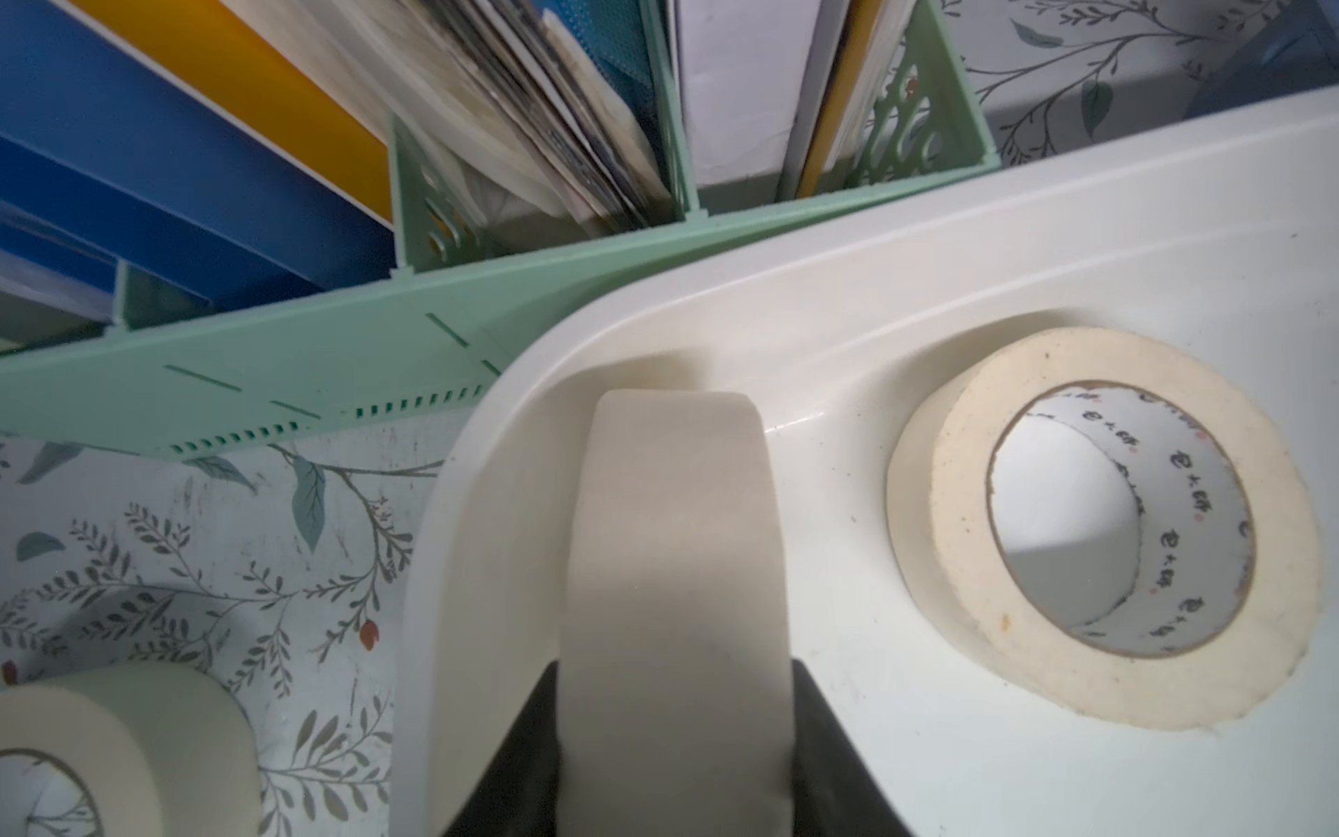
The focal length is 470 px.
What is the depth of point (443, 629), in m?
0.105
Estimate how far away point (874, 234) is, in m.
0.116
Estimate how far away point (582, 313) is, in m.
0.116
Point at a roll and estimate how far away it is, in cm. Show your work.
Pixel: (1197, 643)
Edges: (1031, 690), (1192, 359)
Apparent size = sqrt((1192 - 1031)^2 + (690 - 359)^2) = 368 px
Actual size ≈ 11.8 cm
Distance = focal length * actual size / apparent size = 470 * 11.8 / 368 = 15.1 cm
